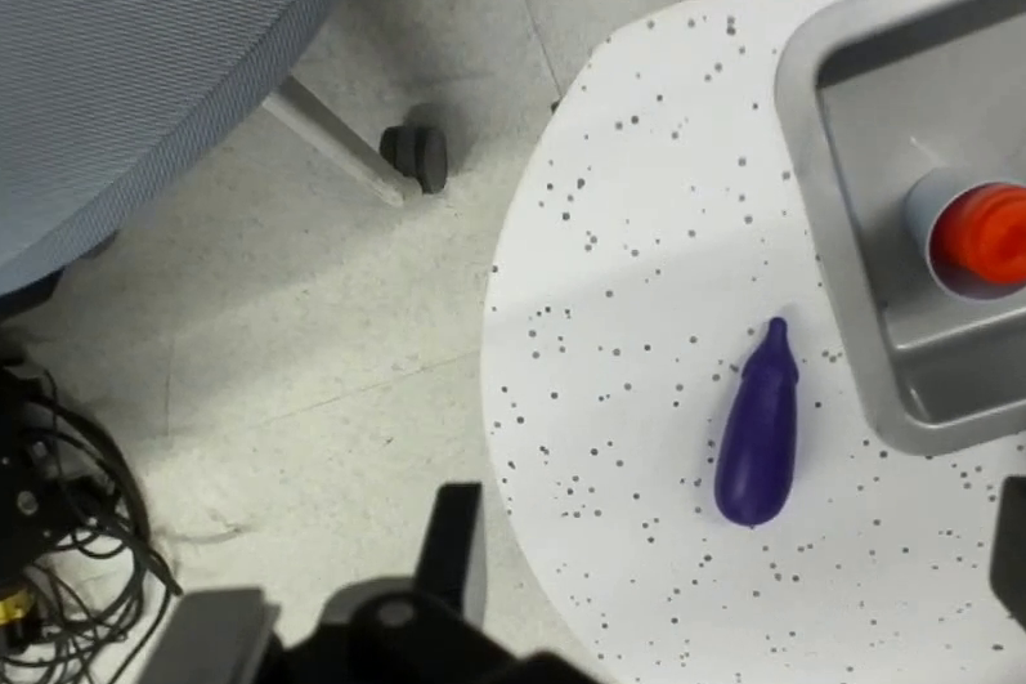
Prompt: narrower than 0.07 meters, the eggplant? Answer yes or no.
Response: Yes.

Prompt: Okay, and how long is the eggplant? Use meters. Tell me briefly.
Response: I'd guess 0.080 meters.

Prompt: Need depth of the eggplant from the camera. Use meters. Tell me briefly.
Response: Approximately 0.378 meters.

